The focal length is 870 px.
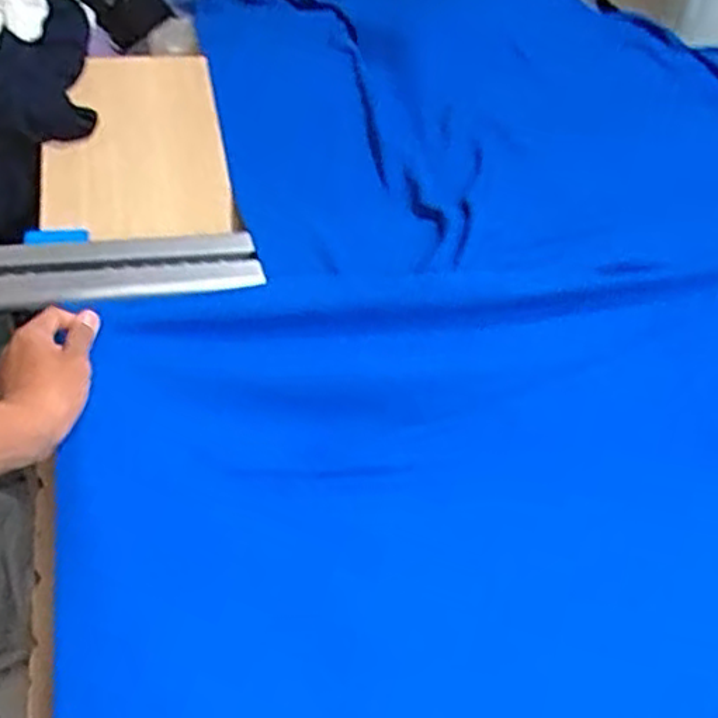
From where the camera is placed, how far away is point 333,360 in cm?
82.8

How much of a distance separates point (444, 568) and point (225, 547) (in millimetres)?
191

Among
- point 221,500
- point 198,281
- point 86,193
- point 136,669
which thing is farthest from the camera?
point 86,193

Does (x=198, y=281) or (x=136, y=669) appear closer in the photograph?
(x=136, y=669)

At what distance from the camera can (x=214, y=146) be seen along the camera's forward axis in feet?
3.48

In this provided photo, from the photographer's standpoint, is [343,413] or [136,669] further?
[343,413]

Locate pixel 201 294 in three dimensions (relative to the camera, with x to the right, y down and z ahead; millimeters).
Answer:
(-159, -65, 874)

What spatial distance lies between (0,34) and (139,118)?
201mm

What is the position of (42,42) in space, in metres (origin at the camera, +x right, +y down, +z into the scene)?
(-0.405, -0.404, 1.107)

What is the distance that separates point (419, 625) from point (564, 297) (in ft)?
1.26

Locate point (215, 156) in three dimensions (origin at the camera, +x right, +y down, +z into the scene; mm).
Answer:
(-174, -244, 1050)

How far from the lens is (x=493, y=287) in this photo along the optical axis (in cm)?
90.4

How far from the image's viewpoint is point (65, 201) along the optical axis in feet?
3.34

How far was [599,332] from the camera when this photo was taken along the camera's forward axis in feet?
2.98

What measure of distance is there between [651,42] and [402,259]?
0.79m

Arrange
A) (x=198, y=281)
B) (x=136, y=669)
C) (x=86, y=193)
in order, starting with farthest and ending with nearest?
(x=86, y=193) → (x=198, y=281) → (x=136, y=669)

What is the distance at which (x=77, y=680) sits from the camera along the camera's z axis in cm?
66.5

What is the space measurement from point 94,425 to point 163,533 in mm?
113

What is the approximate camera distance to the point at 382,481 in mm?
778

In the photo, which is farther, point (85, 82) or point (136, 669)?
point (85, 82)

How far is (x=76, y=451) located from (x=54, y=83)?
0.56 m

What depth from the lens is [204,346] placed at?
81.8cm

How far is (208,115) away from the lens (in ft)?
3.63
